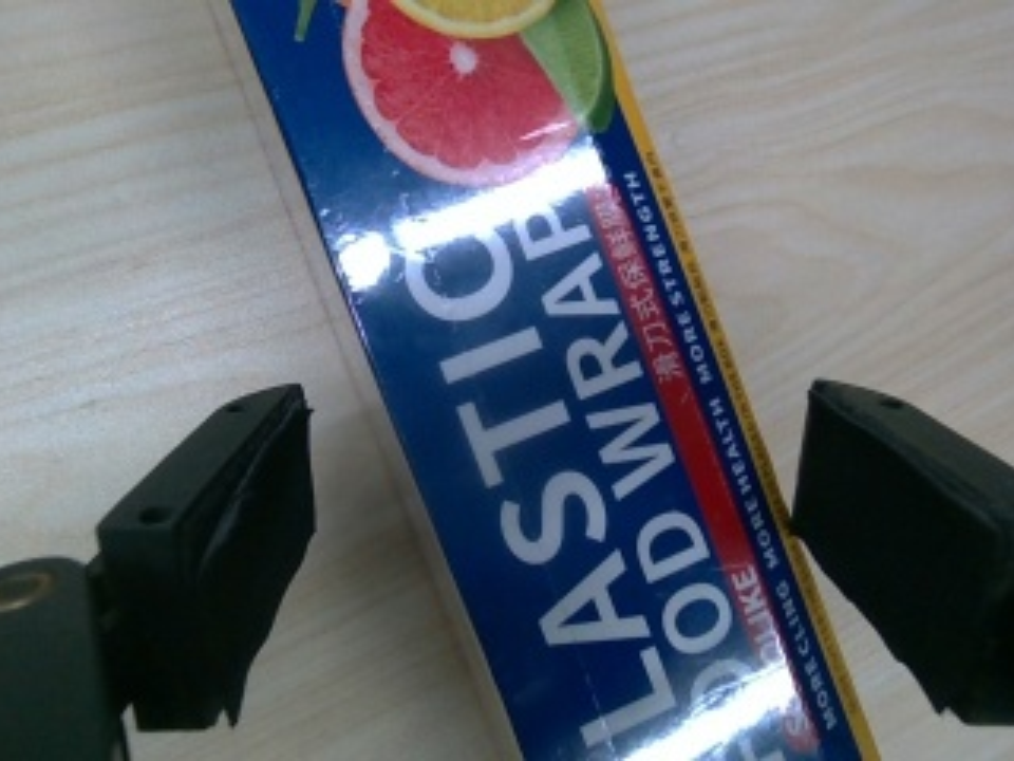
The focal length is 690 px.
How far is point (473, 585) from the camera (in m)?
0.088
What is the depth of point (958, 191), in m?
0.179
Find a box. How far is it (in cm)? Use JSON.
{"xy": [562, 394], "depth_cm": 9.1}
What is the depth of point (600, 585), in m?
0.091
